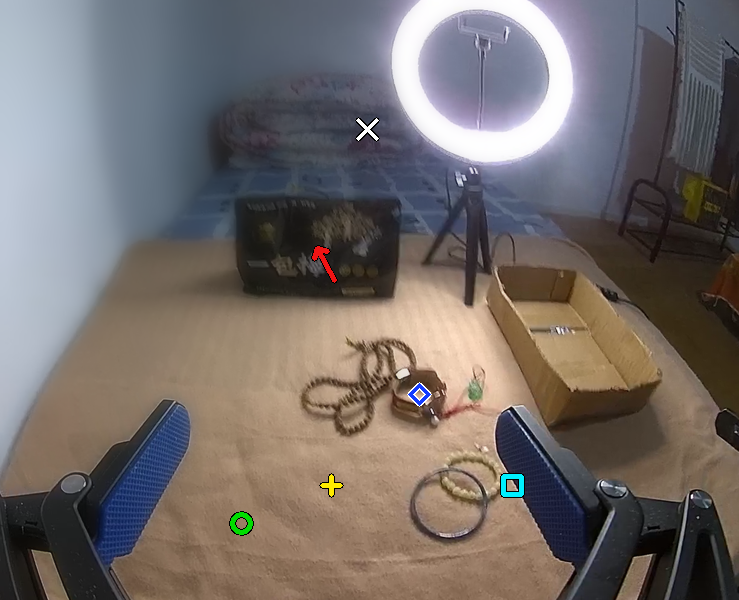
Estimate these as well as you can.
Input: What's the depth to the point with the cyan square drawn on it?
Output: 12.2 in
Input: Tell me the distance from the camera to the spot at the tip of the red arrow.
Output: 20.5 in
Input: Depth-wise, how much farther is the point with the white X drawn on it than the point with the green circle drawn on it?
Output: 35.9 in
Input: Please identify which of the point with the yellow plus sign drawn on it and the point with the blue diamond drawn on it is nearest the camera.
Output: the point with the yellow plus sign drawn on it
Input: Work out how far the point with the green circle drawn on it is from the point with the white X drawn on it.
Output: 47.2 in
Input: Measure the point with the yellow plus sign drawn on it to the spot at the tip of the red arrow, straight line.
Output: 12.8 in
